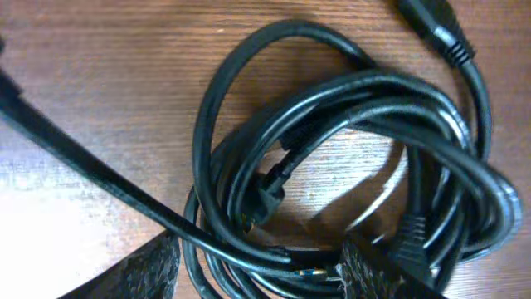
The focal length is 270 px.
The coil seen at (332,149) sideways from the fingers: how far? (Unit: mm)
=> right: 31 millimeters
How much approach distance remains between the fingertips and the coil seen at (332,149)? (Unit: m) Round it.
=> 0.04 meters
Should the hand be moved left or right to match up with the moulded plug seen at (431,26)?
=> right
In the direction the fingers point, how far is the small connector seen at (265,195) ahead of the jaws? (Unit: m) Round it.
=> 0.02 meters
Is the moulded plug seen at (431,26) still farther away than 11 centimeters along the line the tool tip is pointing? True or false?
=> false
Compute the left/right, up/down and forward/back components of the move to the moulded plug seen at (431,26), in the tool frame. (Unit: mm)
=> right: 67 millimeters; up: 70 millimeters; forward: 47 millimeters
